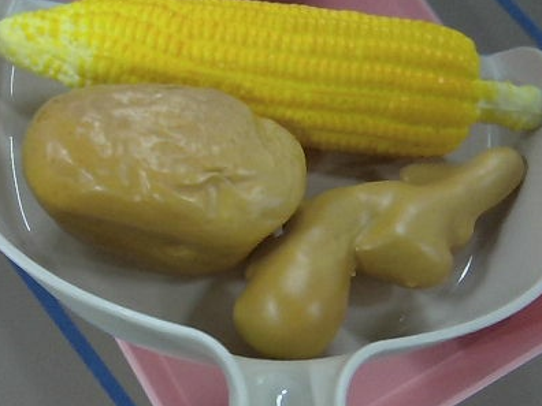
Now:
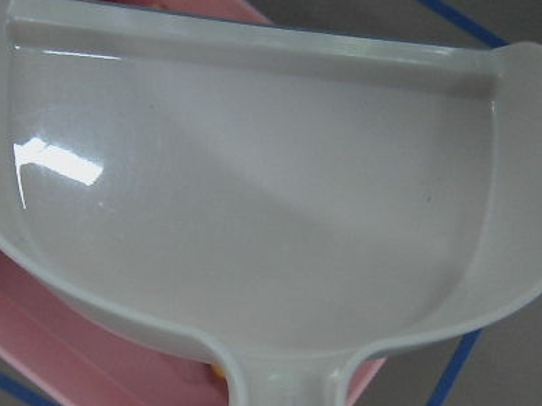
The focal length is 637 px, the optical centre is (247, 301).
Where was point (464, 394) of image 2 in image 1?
out of view
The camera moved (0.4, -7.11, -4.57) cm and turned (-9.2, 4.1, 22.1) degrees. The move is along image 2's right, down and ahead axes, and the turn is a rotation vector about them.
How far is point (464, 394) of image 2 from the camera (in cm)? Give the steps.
Same point in image 1: out of view, so can't triangulate
Depth ≈ 47.3 cm
